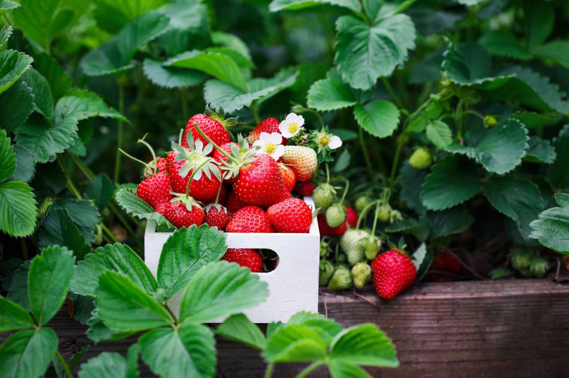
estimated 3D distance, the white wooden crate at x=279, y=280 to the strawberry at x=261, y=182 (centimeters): 7.7
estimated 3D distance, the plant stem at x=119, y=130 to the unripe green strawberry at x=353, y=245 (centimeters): 28.3
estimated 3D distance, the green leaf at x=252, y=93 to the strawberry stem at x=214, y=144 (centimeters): 13.0
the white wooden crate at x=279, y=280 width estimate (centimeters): 13.4
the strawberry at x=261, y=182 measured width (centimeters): 4.0
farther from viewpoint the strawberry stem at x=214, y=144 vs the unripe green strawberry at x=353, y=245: unripe green strawberry
